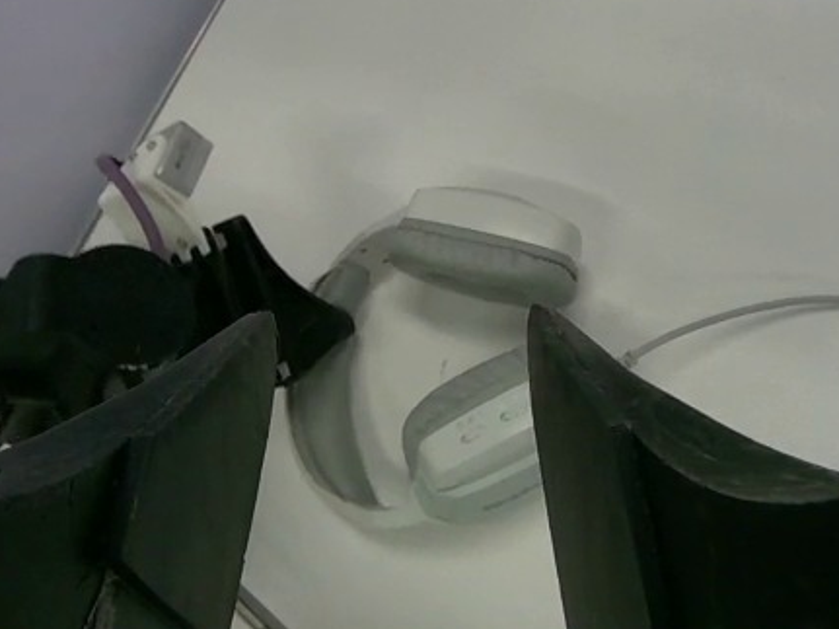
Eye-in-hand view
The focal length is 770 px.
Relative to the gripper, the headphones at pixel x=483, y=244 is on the right.
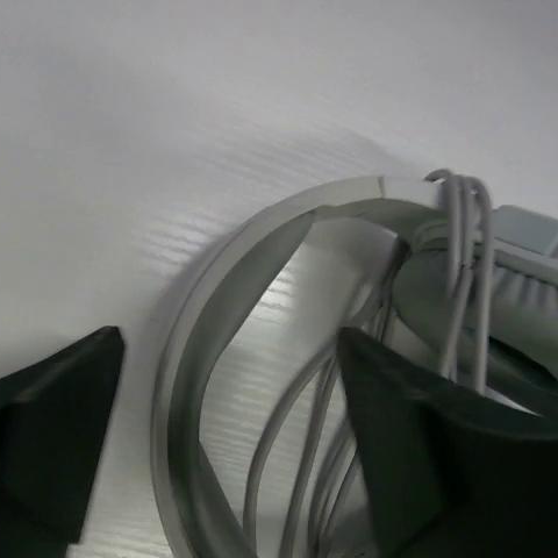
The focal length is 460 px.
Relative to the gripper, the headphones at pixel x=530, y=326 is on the right.
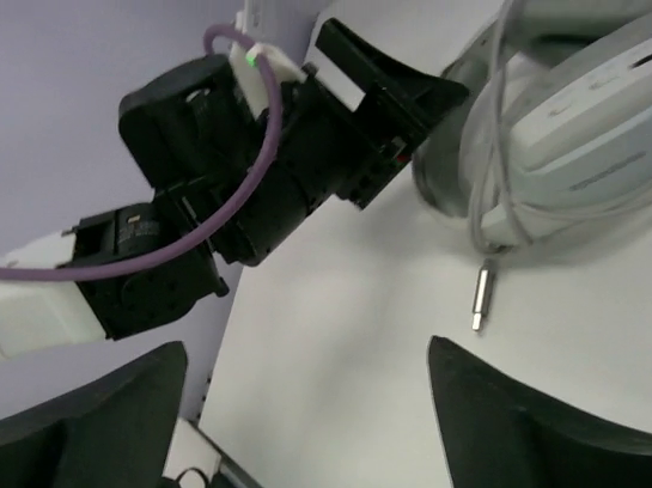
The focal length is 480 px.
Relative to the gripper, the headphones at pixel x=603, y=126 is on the right.
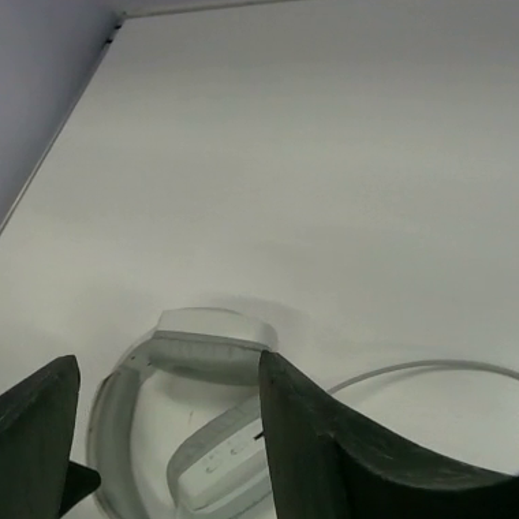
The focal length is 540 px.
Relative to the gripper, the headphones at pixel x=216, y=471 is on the right.
